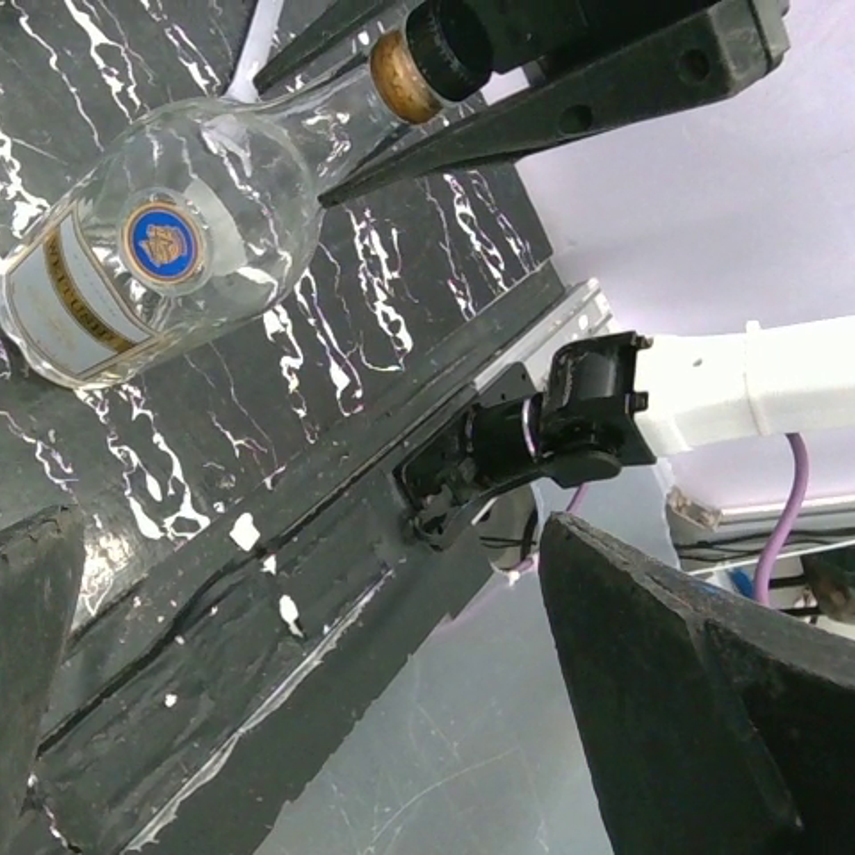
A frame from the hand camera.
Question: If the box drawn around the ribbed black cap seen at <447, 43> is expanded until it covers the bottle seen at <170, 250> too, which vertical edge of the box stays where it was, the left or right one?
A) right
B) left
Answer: A

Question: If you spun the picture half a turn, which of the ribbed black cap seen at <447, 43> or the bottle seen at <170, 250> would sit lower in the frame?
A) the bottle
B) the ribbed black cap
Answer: B

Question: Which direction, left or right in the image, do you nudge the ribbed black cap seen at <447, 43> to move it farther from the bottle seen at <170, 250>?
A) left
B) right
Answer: B

